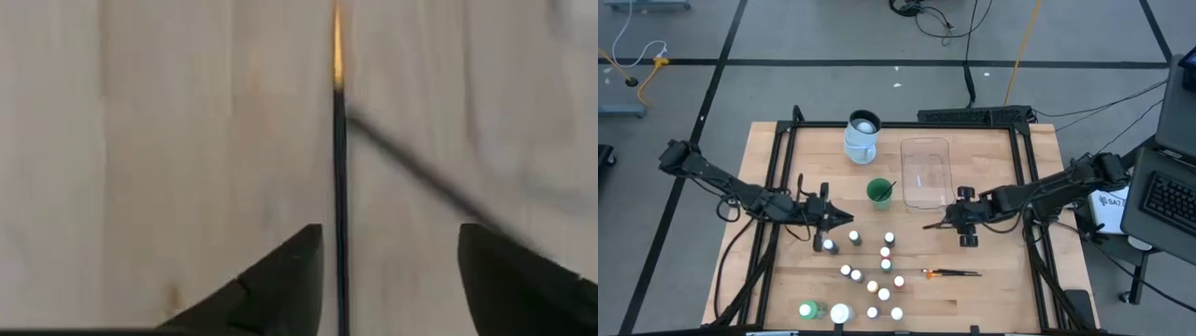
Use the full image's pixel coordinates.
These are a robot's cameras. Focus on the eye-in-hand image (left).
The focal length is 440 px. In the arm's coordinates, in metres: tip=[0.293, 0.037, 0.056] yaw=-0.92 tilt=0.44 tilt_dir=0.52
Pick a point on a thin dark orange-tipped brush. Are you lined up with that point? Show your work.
Thin dark orange-tipped brush: at (340, 165)
Going straight down, the gripper lands at: (368, 224)
Error right in the picture ~ -0.011 m
Error up in the picture ~ 0.022 m
Picture right, in the arm's axes = (cos(yaw), sin(yaw)) = (cos(-0.92), sin(-0.92)) = (0.606, -0.796)
Picture up, in the arm's axes = (-sin(yaw), cos(yaw)) = (0.796, 0.606)
Move = error right * picture right + error up * picture up = -0.011 * (0.606, -0.796) + 0.022 * (0.796, 0.606) = (0.011, 0.022) m
Goal = tip + move = (0.293, 0.037) + (0.011, 0.022) = (0.304, 0.059) m
Distance to move = sqrt(0.011**2 + 0.022**2) = 0.025 m
Lined up (within 0.02 m)? 0.025 >= 0.02, so no
